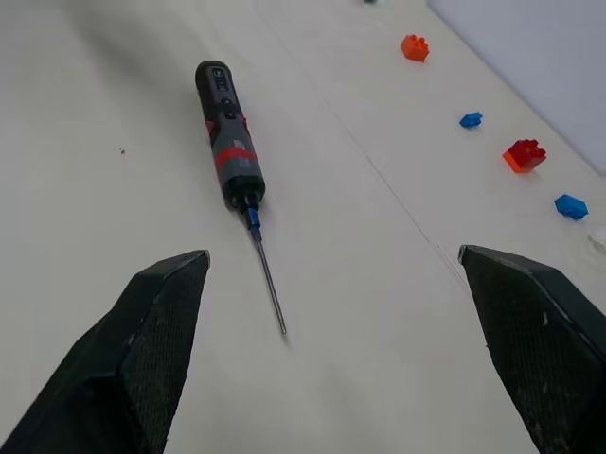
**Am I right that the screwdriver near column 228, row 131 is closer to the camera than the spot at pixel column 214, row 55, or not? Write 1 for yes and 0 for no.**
1

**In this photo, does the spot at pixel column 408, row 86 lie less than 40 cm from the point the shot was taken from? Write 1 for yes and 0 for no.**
0

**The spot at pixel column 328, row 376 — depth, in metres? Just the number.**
0.244

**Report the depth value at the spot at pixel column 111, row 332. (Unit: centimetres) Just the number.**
6.3

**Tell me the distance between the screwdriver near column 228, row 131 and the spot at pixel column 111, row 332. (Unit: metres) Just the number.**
0.249

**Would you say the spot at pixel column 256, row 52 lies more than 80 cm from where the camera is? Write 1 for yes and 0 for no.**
0

